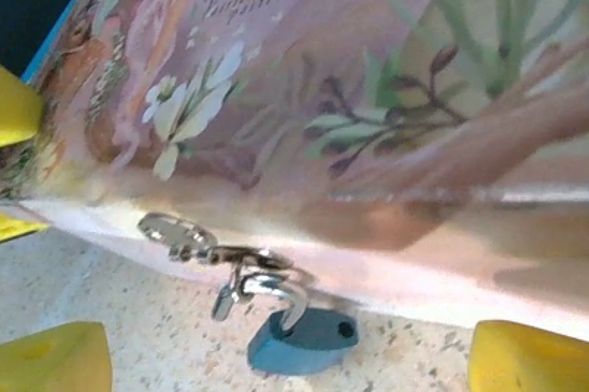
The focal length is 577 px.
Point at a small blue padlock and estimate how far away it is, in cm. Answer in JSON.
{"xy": [303, 341], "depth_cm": 15.1}
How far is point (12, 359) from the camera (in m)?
0.08
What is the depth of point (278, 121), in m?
0.10
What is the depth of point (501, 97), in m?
0.07
